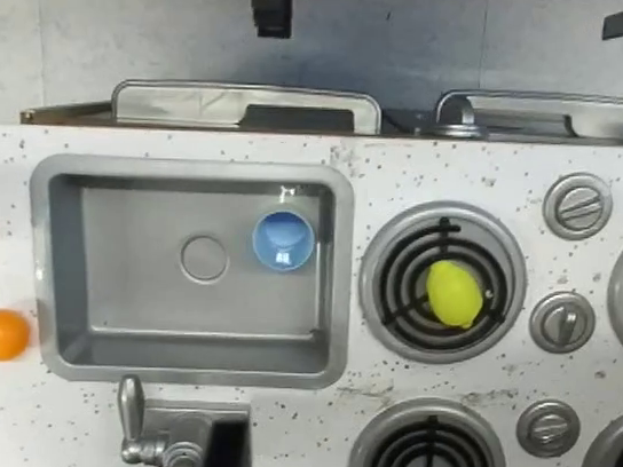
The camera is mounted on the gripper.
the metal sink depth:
72.6 centimeters
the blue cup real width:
4.9 centimeters
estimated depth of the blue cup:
65.3 centimeters
